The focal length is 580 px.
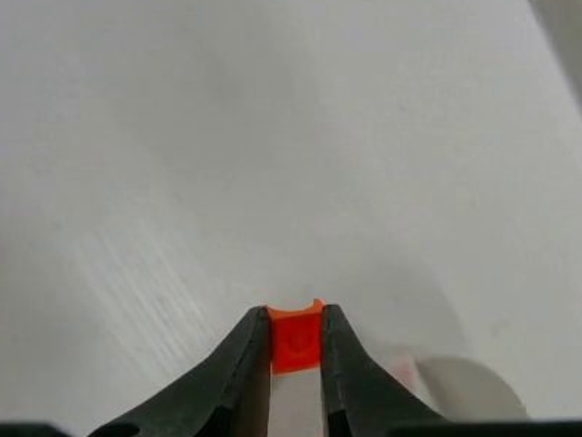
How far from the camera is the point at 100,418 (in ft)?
0.971

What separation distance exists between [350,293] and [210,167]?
11.7 cm

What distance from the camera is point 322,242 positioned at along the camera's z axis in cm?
35.9

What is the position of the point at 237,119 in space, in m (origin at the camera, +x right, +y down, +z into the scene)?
(-0.031, -0.057, 0.344)

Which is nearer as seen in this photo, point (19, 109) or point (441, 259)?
point (19, 109)

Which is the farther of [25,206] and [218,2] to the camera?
[218,2]

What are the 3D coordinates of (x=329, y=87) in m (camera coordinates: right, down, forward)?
(0.025, -0.083, 0.373)

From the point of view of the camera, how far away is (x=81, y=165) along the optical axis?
305mm

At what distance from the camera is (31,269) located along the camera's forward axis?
290mm

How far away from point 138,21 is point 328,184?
14.3cm

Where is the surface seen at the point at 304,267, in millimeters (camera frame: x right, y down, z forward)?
(9, 30, 353)

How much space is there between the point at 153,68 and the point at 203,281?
12.1 centimetres

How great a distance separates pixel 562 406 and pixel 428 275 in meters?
0.165

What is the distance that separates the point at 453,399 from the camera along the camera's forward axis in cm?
33.3

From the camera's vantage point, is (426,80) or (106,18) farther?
(426,80)

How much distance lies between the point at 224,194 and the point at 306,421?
143 millimetres

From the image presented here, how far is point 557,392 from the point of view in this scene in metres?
0.435

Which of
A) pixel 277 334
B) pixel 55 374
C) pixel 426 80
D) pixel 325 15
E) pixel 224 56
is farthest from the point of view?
pixel 426 80

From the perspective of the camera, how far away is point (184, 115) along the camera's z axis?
0.331 meters

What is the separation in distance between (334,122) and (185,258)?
12.8 cm

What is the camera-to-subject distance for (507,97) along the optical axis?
1.442 ft

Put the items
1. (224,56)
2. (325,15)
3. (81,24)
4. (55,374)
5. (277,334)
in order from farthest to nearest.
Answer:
(325,15), (224,56), (81,24), (55,374), (277,334)

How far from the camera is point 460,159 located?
41.3 cm
